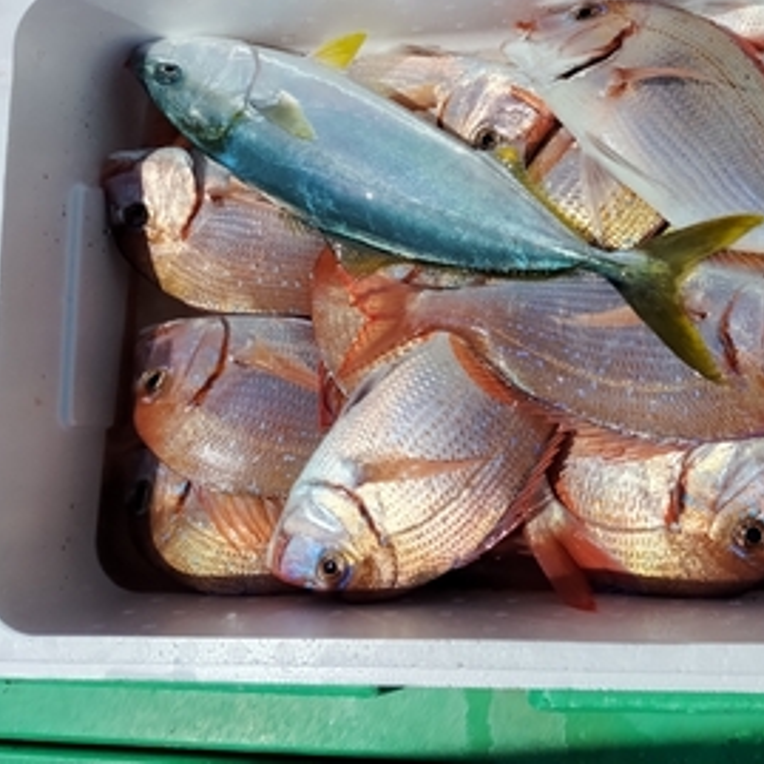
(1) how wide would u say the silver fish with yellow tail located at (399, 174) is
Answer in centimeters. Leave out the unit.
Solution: 7.3
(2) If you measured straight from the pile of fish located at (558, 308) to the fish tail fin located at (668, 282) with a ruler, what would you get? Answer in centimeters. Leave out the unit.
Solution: 6.4
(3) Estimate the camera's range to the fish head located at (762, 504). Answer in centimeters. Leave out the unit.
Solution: 87.3
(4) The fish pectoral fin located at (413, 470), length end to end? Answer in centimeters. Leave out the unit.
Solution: 7.2
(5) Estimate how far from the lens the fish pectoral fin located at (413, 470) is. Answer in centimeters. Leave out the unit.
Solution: 86.7
